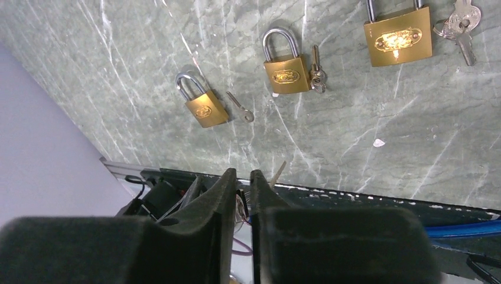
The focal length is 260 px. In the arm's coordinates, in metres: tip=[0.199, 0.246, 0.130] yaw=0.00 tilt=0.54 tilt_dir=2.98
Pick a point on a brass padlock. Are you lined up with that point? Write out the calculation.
Brass padlock: at (397, 34)
Spot straight below the gripper: (317, 79)
Gap right in the image ≈ 0.047 m
Gap up in the image ≈ 0.052 m
Image right, in the arm's axes = (cos(yaw), sin(yaw)) = (cos(0.00), sin(0.00)) = (1.000, 0.000)
Image up, in the arm's axes = (-sin(yaw), cos(yaw)) = (0.000, 1.000)
Move = gap right * image right + gap up * image up = 0.047 * (1.000, 0.000) + 0.052 * (0.000, 1.000) = (0.047, 0.052) m
New position = tip + move = (0.199, 0.246) + (0.047, 0.052) = (0.246, 0.298) m
Distance to move = sqrt(0.047^2 + 0.052^2) = 0.070 m
Lined up (within 0.02 m)? 0.070 >= 0.02, so no
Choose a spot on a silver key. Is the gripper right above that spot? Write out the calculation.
Silver key: at (461, 15)
Spot straight below the gripper: (317, 79)
Gap right in the image ≈ 0.076 m
Gap up in the image ≈ 0.065 m
Image right, in the arm's axes = (cos(yaw), sin(yaw)) = (cos(0.00), sin(0.00)) = (1.000, 0.000)
Image up, in the arm's axes = (-sin(yaw), cos(yaw)) = (0.000, 1.000)
Move = gap right * image right + gap up * image up = 0.076 * (1.000, 0.000) + 0.065 * (0.000, 1.000) = (0.076, 0.065) m
New position = tip + move = (0.199, 0.246) + (0.076, 0.065) = (0.275, 0.311) m
Distance to move = sqrt(0.076^2 + 0.065^2) = 0.100 m
Lined up (within 0.02 m)? 0.100 >= 0.02, so no
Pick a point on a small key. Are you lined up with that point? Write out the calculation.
Small key: at (246, 113)
Spot straight below the gripper: (317, 79)
Gap right in the image ≈ -0.075 m
Gap up in the image ≈ -0.069 m
Image right, in the arm's axes = (cos(yaw), sin(yaw)) = (cos(0.00), sin(0.00)) = (1.000, 0.000)
Image up, in the arm's axes = (-sin(yaw), cos(yaw)) = (0.000, 1.000)
Move = gap right * image right + gap up * image up = -0.075 * (1.000, 0.000) + (-0.069) * (0.000, 1.000) = (-0.075, -0.069) m
New position = tip + move = (0.199, 0.246) + (-0.075, -0.069) = (0.124, 0.177) m
Distance to move = sqrt((-0.075)^2 + (-0.069)^2) = 0.102 m
Lined up (within 0.02 m)? 0.102 >= 0.02, so no
